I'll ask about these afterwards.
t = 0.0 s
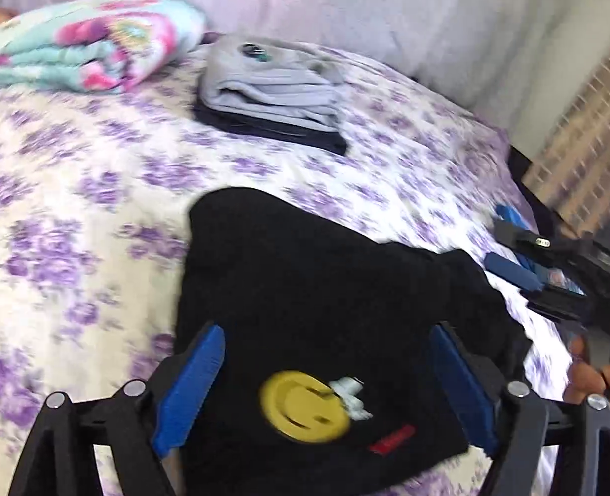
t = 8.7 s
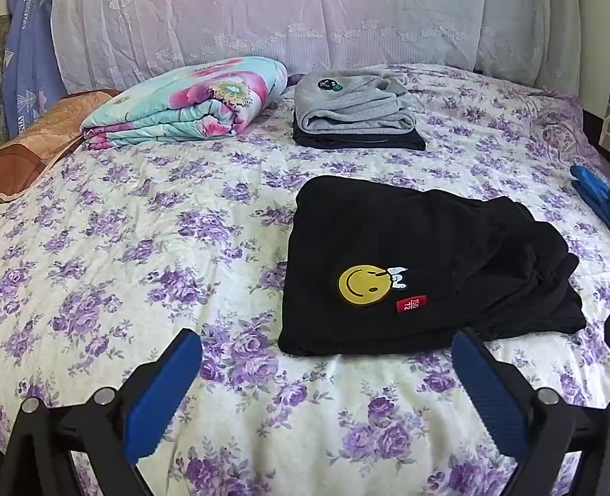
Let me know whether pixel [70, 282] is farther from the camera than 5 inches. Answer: Yes.
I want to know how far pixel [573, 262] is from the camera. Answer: Looks like 8.6 inches.
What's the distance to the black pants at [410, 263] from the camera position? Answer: Depth: 9.4 inches.
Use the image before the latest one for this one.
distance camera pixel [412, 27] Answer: I'd say 24.6 inches.
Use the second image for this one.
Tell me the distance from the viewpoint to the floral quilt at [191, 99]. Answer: Looks like 20.7 inches.
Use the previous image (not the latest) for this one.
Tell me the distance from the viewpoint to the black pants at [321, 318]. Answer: Somewhere near 6.6 inches.
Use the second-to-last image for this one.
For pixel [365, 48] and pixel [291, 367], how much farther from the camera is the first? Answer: Approximately 20.7 inches.
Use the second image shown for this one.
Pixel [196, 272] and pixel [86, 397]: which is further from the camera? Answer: Pixel [196, 272] lies farther out.
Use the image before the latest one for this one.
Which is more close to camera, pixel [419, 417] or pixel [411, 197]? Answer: Pixel [419, 417] is closer.
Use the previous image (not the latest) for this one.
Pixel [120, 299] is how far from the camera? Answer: Roughly 6.6 inches from the viewpoint.
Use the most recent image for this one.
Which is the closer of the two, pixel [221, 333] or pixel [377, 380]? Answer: Pixel [377, 380] sits closer.
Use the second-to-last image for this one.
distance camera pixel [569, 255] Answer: 5.5 inches, roughly.
